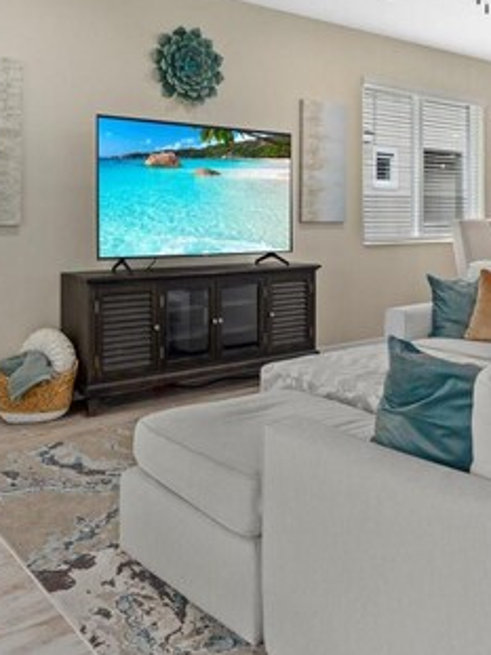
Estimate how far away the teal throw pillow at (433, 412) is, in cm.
148.0
